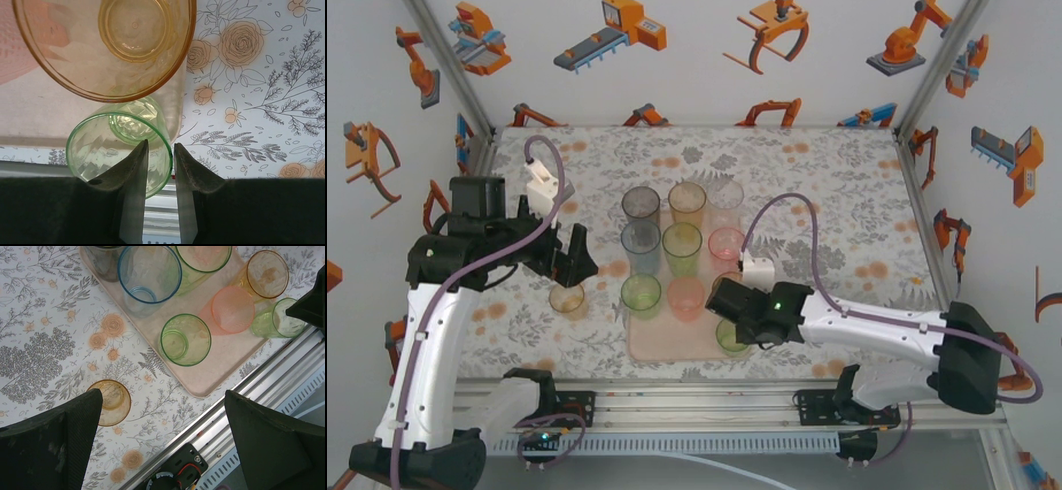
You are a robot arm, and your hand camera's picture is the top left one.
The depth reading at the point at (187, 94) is 19.9 centimetres.
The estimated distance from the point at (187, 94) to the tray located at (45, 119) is 15.1 centimetres.
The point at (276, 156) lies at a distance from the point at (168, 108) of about 13.4 centimetres.
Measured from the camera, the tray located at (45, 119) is 21.2 centimetres away.
